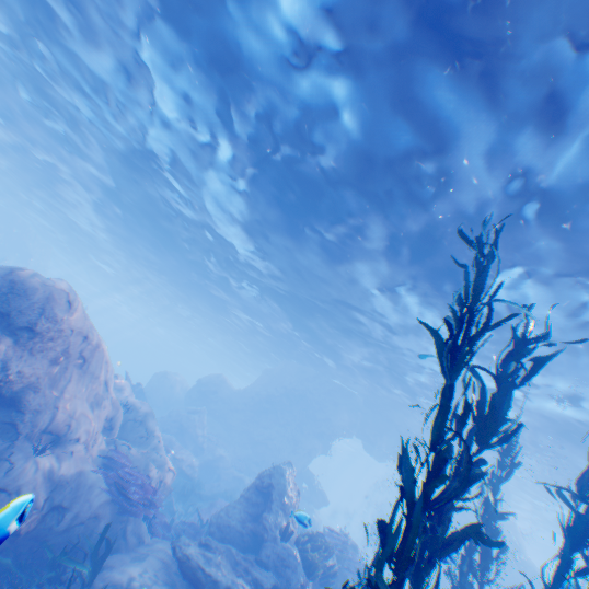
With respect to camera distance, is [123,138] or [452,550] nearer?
[452,550]

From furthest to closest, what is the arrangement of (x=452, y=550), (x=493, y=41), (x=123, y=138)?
(x=123, y=138)
(x=493, y=41)
(x=452, y=550)

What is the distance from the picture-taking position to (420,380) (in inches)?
846

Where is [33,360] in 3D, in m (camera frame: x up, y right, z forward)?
(-1.75, -6.86, 8.88)

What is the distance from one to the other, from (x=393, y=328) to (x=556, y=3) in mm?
13507

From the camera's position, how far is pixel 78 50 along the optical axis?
12.6 m

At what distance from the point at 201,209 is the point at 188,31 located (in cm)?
851

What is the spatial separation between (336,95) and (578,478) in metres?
9.81

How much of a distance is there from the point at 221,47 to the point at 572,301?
12.6 meters

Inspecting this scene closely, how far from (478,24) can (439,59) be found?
34.0 inches

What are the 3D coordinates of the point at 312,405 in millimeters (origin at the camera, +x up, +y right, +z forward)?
(-9809, 1537, 30560)

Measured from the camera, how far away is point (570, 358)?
13.2 meters

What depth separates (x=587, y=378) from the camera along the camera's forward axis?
44.7ft

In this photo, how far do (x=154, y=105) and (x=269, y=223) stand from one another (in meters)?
6.18

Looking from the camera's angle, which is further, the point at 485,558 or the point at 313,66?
the point at 313,66

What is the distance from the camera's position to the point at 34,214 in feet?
117

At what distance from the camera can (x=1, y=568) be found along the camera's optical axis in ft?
24.2

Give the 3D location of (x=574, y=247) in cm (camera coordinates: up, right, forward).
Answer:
(120, 732, 953)

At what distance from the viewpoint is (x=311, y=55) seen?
8.73 meters

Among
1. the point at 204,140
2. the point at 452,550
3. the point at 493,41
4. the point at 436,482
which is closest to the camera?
the point at 436,482

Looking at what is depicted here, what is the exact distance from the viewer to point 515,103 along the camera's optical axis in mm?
7543

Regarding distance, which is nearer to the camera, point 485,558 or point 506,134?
point 485,558

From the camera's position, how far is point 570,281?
10446 millimetres
